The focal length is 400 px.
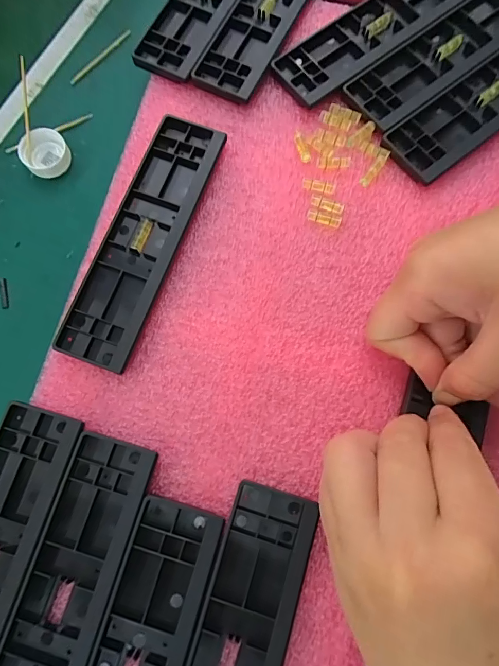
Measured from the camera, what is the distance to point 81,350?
0.730ft

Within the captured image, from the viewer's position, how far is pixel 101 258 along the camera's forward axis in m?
0.23

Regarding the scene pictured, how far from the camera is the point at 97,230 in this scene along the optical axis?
0.796ft

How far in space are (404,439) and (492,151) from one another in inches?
8.05

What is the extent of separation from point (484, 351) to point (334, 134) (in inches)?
6.44

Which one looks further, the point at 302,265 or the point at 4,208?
the point at 4,208

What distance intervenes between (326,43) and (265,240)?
0.15m

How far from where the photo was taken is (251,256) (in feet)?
0.78

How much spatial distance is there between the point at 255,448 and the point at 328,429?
0.04 meters

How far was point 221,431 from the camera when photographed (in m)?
0.21

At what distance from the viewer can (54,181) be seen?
273mm

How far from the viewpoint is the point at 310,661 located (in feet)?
0.62

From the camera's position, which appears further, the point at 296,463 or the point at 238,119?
the point at 238,119

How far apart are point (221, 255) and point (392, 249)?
0.338 feet

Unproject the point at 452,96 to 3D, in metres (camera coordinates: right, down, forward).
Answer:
(0.130, -0.151, 0.252)

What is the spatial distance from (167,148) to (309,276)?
0.12 m

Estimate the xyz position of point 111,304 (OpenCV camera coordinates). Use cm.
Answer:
(-8.0, -1.6, 22.9)

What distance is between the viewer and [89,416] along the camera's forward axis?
217 millimetres

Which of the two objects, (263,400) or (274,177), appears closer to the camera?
(263,400)

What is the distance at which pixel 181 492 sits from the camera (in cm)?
20.7

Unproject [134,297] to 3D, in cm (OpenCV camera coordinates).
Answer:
(-6.7, -2.0, 23.0)

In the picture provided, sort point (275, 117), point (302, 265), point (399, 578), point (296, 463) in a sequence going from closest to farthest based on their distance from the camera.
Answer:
1. point (399, 578)
2. point (296, 463)
3. point (302, 265)
4. point (275, 117)

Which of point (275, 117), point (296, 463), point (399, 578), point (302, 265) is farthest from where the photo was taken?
point (275, 117)
